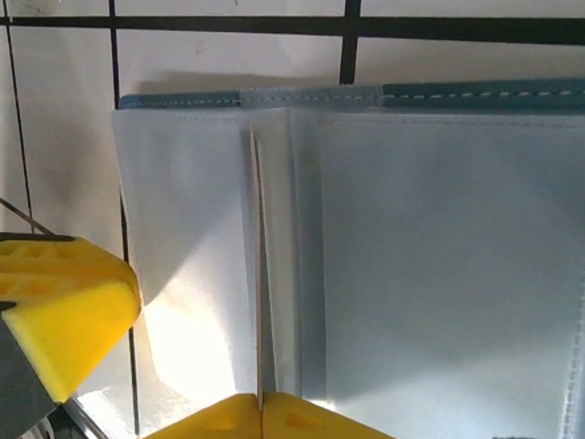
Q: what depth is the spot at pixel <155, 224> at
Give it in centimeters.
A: about 15.9cm
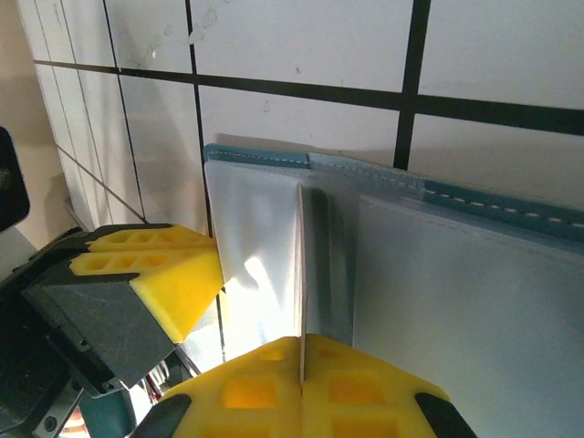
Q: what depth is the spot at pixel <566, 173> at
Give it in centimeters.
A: about 6.0cm
